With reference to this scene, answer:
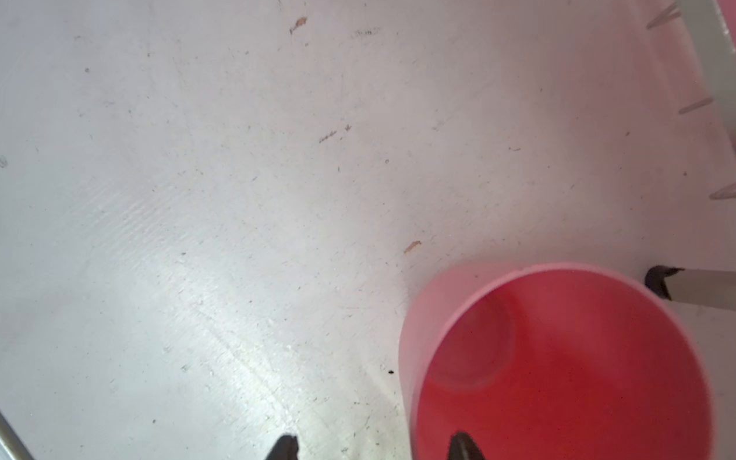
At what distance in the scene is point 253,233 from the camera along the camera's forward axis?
201mm

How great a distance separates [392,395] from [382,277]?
57mm

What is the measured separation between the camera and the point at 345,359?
0.660ft

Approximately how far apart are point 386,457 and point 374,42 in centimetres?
20.1

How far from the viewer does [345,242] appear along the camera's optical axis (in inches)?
7.95

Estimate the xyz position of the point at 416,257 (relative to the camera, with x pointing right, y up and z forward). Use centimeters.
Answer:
(2.5, -1.4, 20.2)

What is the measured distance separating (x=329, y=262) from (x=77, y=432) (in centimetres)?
15.3

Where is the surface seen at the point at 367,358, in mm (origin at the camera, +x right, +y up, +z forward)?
(-1, -62, 201)

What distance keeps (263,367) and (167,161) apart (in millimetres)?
111

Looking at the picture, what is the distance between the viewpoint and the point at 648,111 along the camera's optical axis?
20.6 cm

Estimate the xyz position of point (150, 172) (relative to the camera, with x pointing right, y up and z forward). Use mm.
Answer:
(-112, 28, 201)

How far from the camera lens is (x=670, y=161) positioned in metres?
0.205

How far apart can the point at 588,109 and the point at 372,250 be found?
0.436ft

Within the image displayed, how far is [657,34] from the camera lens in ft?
0.677

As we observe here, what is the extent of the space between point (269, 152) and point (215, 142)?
0.028 metres

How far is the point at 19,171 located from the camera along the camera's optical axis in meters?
0.200

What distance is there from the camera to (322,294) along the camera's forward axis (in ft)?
0.661

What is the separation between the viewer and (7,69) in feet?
0.658
